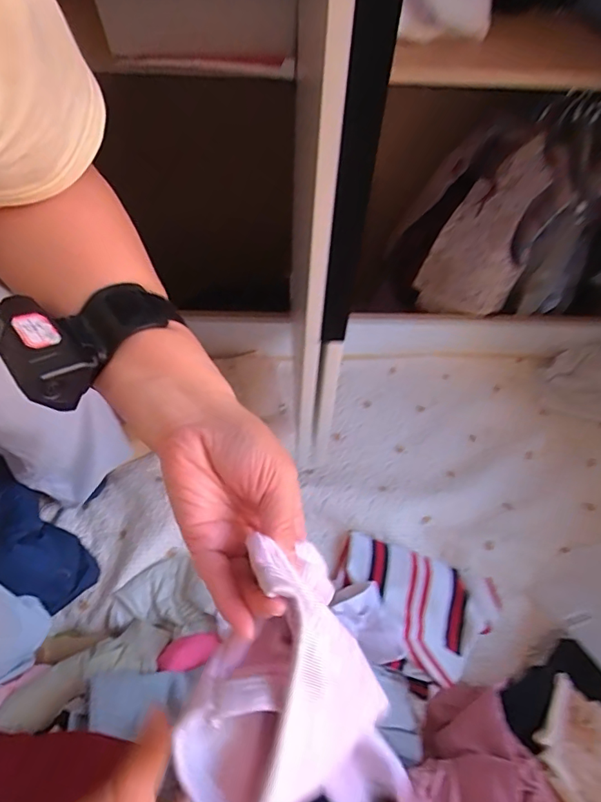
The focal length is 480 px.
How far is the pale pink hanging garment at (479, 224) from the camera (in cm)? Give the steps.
Edges: (541, 133), (445, 313)
Physical size ≈ 41.9 cm
Apparent size = sqrt((541 - 445)^2 + (313 - 133)^2) = 204 px
Distance = focal length * physical size / apparent size = 480 * 41.9 / 204 = 98.6 cm
